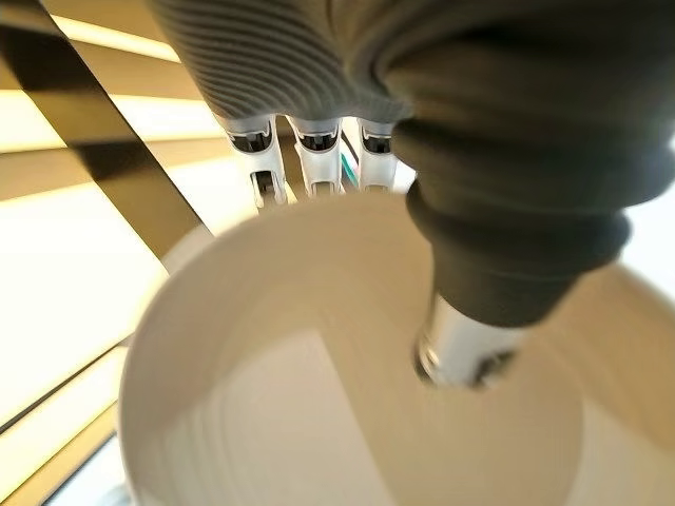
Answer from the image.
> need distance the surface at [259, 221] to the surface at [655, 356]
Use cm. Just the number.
14.3
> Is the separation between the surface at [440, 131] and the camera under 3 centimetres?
no
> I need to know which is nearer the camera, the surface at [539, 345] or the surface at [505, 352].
surface at [505, 352]
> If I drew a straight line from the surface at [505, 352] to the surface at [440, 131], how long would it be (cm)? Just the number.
6.2
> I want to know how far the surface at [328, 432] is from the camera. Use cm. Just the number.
13.0
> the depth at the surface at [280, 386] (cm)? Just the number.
13.4
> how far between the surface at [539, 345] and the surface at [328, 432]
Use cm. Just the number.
8.8
